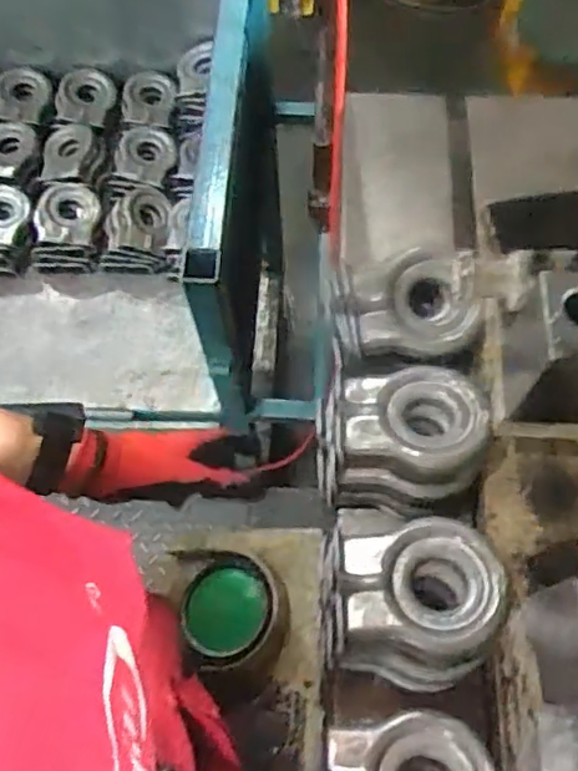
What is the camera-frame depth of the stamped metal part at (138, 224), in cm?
117.2
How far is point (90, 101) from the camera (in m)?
1.272
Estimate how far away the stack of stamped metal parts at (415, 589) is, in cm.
52.4
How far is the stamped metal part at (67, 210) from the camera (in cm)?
115.7
